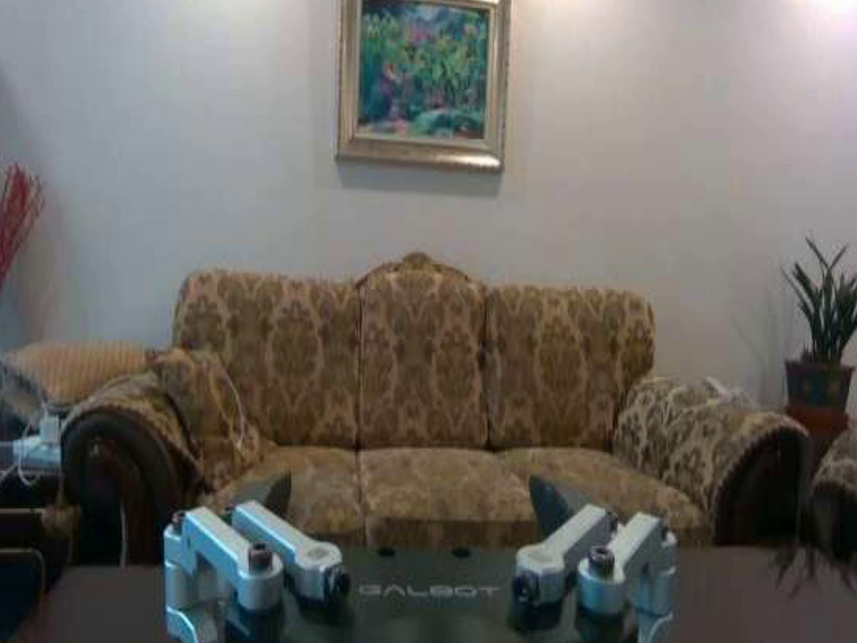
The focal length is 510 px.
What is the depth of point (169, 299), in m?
2.197
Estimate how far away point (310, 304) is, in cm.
200.7
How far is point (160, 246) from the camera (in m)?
2.187
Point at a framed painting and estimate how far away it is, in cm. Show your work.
Position in the image: (424, 68)
Opposite edges: (340, 61), (507, 70)
Span in the image = √((507 − 340)² + (70 − 61)²) = 167 px
Real span ≈ 75.6 cm
Distance from the camera = focal length × real span ÷ span in the image = 510 × 75.6 ÷ 167 = 230.9 cm
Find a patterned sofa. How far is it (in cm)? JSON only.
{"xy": [412, 393], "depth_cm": 199.1}
